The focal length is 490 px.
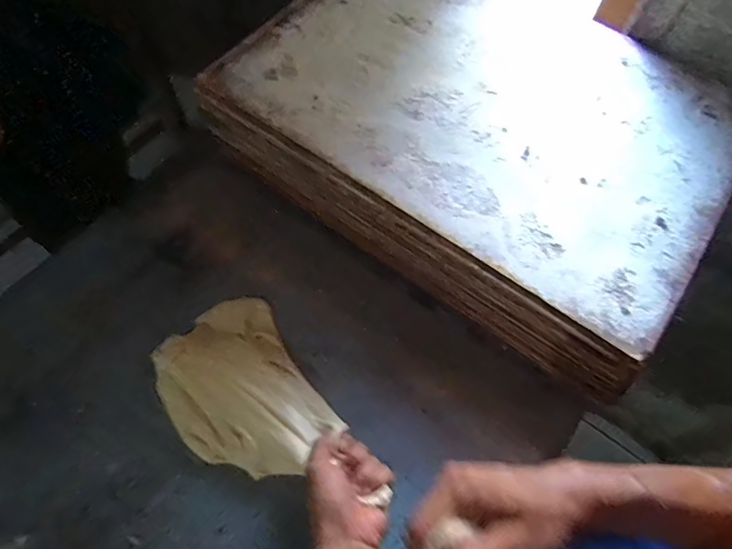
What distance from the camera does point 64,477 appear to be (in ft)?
1.610

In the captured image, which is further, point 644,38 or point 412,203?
point 644,38

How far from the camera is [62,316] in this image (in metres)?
0.570

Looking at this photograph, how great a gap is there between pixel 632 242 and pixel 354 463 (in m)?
0.369

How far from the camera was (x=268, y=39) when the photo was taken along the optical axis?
0.646 meters

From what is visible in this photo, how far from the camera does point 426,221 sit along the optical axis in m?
0.515

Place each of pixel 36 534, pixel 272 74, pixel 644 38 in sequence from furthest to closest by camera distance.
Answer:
pixel 644 38 → pixel 272 74 → pixel 36 534

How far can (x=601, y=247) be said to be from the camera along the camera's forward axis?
0.512 m

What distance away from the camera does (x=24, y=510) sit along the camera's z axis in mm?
481

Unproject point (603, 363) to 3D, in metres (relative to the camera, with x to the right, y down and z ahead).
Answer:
(0.239, 0.090, 0.488)

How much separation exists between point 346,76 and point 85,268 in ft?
1.317

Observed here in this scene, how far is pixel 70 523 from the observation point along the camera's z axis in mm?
479

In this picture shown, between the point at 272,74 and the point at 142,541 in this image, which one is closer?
the point at 142,541

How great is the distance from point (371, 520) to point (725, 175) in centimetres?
55.0

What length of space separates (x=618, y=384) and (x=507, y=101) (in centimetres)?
35.2

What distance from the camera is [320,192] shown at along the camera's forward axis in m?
0.594

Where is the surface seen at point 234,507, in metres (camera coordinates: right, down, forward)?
(-0.136, 0.240, 0.501)

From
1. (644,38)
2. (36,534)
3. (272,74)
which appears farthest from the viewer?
(644,38)

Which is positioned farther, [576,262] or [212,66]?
[212,66]

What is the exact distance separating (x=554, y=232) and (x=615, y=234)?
0.069 metres

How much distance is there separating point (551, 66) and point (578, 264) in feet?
0.971

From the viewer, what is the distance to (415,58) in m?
0.632

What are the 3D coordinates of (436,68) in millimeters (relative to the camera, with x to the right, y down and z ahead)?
(90, -265, 623)
